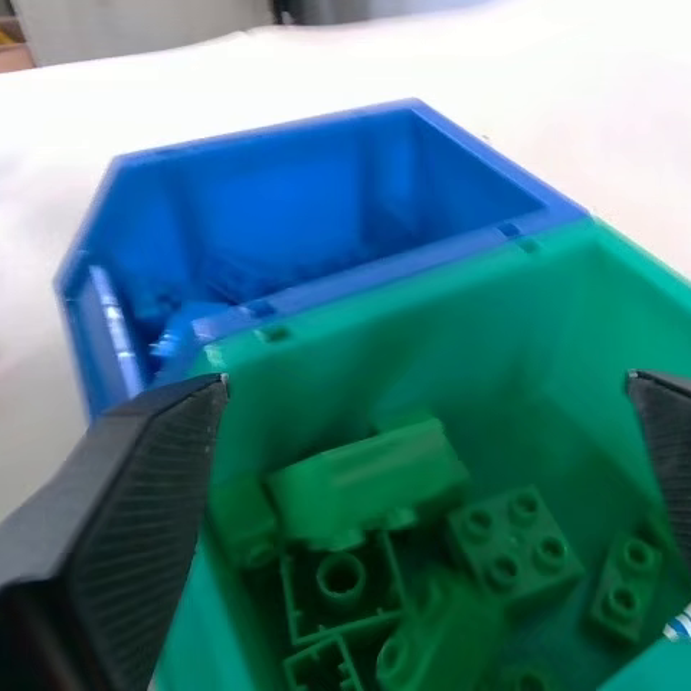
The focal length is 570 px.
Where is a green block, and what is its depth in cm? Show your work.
Pixel: (508, 540)
Opposite edges: (484, 501), (545, 602)
Apparent size = √((545 - 484)² + (602 - 501)²) = 118 px
Actual size ≈ 3.4 cm
Depth = focal length · actual size / apparent size = 570 · 3.4 / 118 = 16.4 cm
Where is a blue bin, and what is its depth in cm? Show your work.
Pixel: (212, 238)
Opposite edges: (62, 305), (474, 137)
Apparent size = √((474 - 62)² + (305 - 137)²) = 445 px
Actual size ≈ 18.6 cm
Depth = focal length · actual size / apparent size = 570 · 18.6 / 445 = 23.8 cm
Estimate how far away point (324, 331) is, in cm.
16.2
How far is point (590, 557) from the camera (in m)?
0.18
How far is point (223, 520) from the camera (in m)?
0.16
